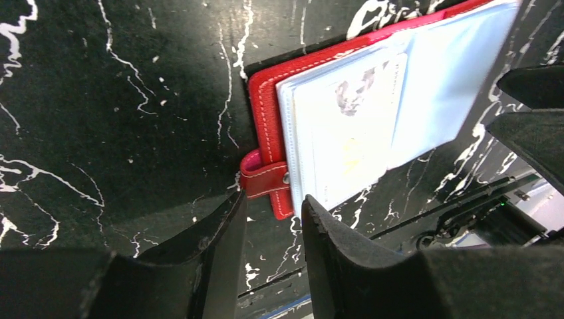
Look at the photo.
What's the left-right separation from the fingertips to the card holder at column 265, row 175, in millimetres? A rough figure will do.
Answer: 4 millimetres left
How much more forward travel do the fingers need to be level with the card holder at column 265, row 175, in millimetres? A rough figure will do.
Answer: 5 millimetres
